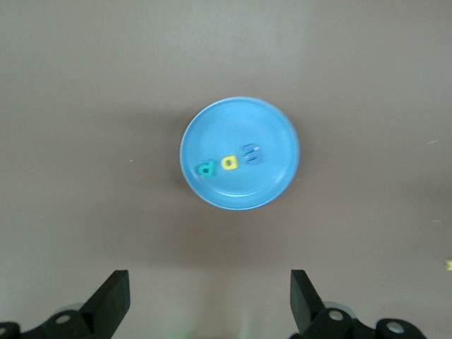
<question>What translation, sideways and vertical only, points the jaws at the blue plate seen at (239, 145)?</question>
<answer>3cm right, then 8cm up.</answer>
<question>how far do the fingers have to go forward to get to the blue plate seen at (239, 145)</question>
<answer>32cm.</answer>
